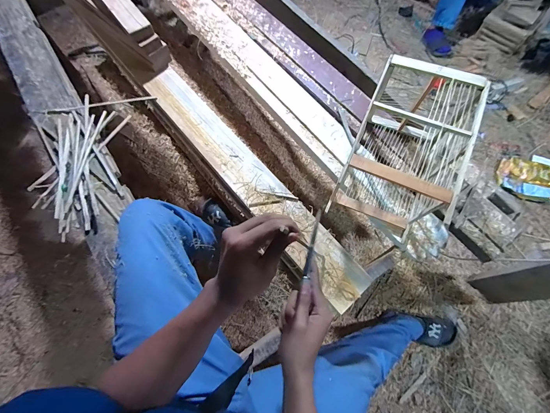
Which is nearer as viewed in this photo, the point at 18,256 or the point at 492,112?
the point at 18,256

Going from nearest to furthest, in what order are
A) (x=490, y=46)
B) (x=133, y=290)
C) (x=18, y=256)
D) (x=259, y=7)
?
(x=133, y=290) → (x=259, y=7) → (x=18, y=256) → (x=490, y=46)

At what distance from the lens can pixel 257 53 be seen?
94.9 centimetres

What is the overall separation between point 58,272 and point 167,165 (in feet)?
2.179

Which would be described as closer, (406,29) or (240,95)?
(240,95)

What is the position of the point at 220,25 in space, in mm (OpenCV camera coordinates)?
(-211, -704, 1020)

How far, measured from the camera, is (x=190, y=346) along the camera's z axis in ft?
1.113

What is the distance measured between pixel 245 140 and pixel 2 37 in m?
0.988

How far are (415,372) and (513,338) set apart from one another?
47.9 cm

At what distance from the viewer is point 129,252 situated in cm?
52.1

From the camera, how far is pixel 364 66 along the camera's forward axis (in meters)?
1.618

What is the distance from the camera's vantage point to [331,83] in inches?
34.28

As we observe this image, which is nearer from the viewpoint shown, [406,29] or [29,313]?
[29,313]

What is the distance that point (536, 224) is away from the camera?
1308 millimetres

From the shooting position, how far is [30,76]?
35.50 inches

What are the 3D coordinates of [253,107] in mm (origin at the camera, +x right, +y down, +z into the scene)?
(-113, -522, 1381)

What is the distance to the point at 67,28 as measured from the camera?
2045mm

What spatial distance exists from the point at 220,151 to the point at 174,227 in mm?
259

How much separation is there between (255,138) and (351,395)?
2.932 feet

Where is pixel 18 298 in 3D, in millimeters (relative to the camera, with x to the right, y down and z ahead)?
(-1053, 377, 1079)

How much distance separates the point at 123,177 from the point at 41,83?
16.47 inches

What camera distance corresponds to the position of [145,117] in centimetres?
128.7

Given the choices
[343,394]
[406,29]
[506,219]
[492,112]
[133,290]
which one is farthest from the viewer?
[406,29]
